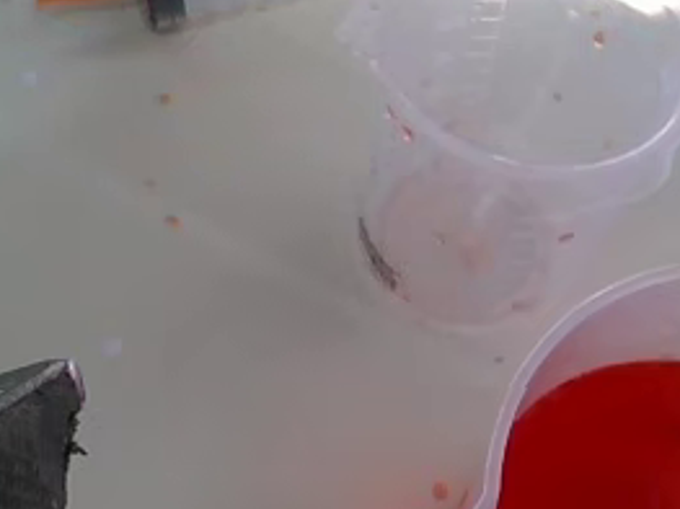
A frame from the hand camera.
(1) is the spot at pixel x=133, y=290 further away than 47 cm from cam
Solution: No.
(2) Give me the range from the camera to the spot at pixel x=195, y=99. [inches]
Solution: About 12.9 in.
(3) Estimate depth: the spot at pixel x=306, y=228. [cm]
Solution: It's 30.6 cm away.
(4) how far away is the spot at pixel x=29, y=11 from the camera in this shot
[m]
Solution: 0.344 m.
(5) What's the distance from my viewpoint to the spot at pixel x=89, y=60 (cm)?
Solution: 33.4 cm, roughly.
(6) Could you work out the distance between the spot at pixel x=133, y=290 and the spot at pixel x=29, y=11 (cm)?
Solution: Somewhere around 11.2 cm.
